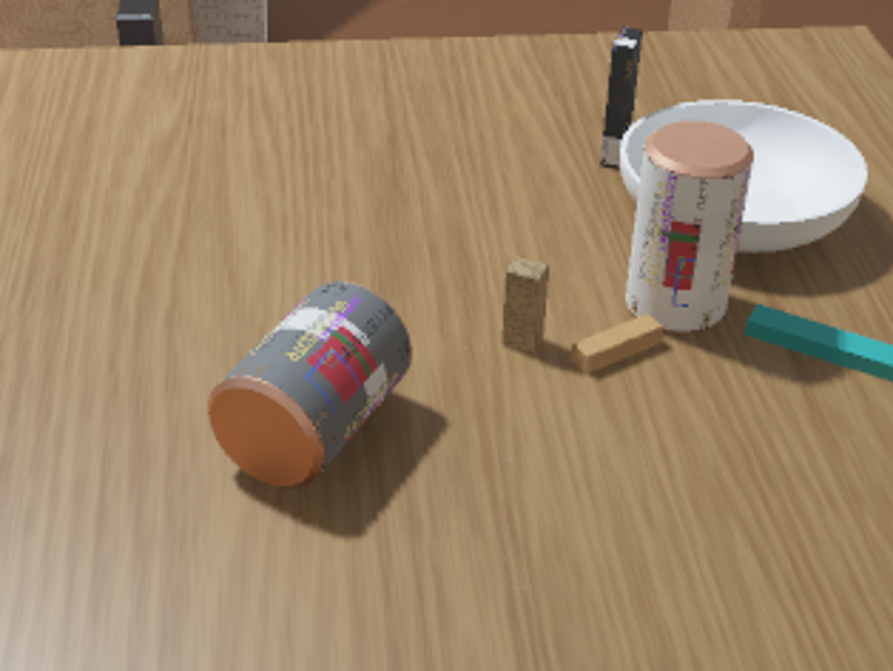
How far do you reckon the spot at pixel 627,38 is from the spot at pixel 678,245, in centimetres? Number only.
22.7
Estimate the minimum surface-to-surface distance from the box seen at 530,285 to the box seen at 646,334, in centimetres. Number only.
2.4
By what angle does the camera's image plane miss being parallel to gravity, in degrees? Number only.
37
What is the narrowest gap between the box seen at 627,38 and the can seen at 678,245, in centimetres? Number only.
14.6
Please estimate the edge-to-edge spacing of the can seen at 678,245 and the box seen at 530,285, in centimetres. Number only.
6.4
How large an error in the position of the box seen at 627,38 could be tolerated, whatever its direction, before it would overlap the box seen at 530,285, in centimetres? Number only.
22.4
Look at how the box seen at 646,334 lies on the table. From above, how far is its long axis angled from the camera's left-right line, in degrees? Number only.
33
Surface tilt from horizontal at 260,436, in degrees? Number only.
90
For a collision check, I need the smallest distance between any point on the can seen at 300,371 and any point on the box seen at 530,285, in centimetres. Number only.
7.8
